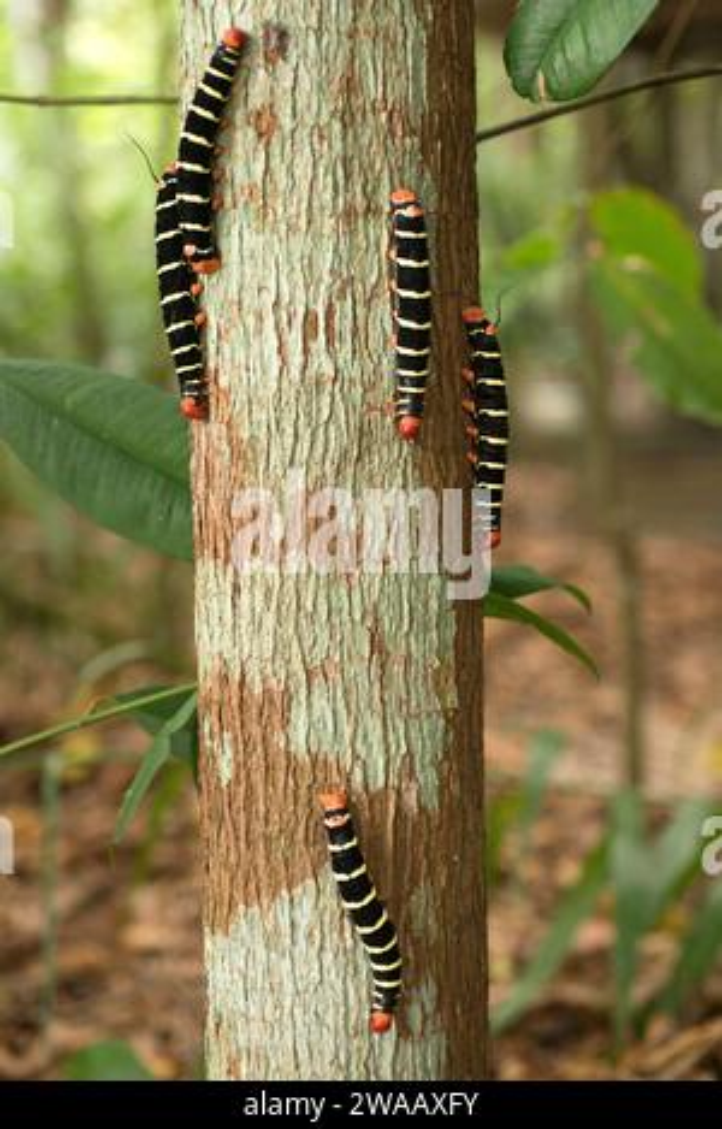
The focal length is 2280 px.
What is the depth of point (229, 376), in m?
1.09
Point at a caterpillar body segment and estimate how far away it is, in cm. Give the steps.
Position in the image: (410, 309)
Endpoints: (407, 188), (412, 441)
Size in the image = sqrt((412 - 407)^2 + (441 - 188)^2) = 253 px
Actual size ≈ 11.9 cm
Distance from the camera = focal length * actual size / size in the image = 2280 * 11.9 / 253 = 107.2 cm
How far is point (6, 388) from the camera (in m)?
1.19
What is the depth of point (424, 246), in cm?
107.3
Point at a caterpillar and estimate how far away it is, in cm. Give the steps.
Position in the image: (179, 299)
Endpoints: (164, 172), (196, 417)
Size in the image = sqrt((196 - 164)^2 + (417 - 172)^2) = 247 px
Actual size ≈ 11.9 cm
Distance from the camera = focal length * actual size / size in the image = 2280 * 11.9 / 247 = 109.8 cm
